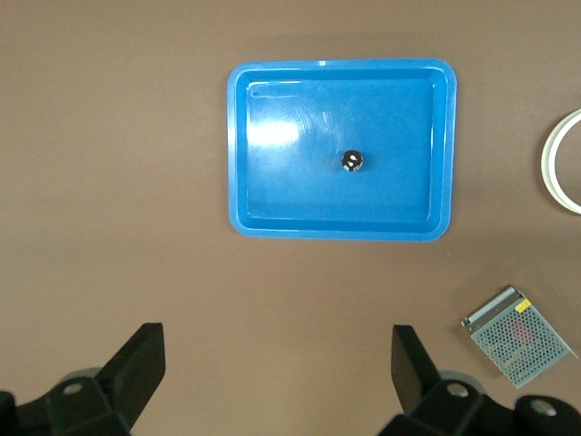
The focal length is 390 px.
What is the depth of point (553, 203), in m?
0.577
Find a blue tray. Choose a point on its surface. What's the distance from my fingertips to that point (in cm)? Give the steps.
Where the fingertips would meet: pixel (277, 346), depth ≈ 16.4 cm
Blue tray: pixel (280, 186), depth ≈ 61.7 cm
Ahead = object depth - fingertip depth = 61.7 - 16.4 = 45.3 cm
Right of the fingertips ≈ -2.4 cm
Down from the fingertips ≈ -8.4 cm
Distance = sqrt(ahead^2 + right^2 + down^2) = sqrt(45.3^2 + (-2.4)^2 + (-8.4)^2) = 46.1 cm
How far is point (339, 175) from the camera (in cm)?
60.5
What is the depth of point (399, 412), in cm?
64.5
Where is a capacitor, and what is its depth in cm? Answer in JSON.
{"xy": [351, 161], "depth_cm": 55.1}
